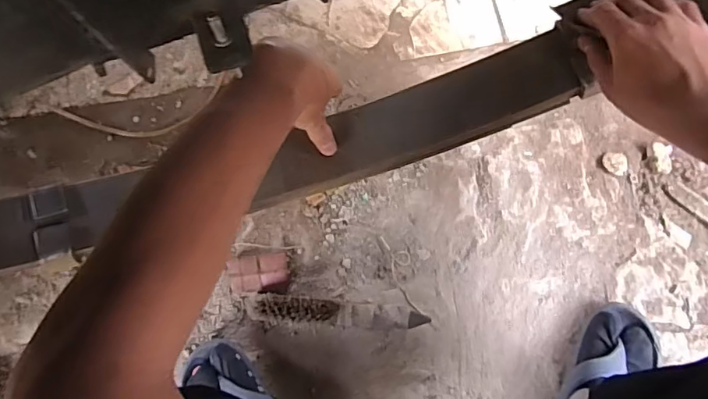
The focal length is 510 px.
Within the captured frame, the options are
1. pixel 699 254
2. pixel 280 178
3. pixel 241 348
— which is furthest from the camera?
pixel 699 254

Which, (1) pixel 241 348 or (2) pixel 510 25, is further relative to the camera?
(2) pixel 510 25

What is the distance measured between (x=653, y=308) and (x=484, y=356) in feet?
0.790

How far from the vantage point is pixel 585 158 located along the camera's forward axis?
75.7cm

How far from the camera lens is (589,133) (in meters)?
0.788

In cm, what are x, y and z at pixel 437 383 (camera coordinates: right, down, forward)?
(11.2, 24.7, 67.9)

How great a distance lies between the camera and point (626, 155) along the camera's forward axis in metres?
0.776

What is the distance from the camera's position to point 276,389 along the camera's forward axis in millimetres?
664

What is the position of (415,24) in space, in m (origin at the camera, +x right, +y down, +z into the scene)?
(0.099, -0.280, 0.814)

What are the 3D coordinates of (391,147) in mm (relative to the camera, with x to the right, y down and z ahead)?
(37, -52, 502)

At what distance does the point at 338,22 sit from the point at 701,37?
54.0cm

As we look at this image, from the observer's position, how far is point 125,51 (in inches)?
7.21

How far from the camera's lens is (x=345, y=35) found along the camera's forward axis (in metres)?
0.802

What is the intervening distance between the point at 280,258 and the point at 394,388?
0.755ft

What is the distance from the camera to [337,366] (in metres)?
0.667

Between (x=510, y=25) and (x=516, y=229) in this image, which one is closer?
(x=516, y=229)

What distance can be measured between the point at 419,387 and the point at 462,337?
0.291 ft

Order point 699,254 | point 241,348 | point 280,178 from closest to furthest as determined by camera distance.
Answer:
point 280,178 < point 241,348 < point 699,254

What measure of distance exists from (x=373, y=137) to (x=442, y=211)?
25.3 centimetres

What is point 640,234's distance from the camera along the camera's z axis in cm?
73.1

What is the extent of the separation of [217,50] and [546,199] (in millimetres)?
629

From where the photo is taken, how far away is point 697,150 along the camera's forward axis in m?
0.360

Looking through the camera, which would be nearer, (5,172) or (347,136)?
(347,136)
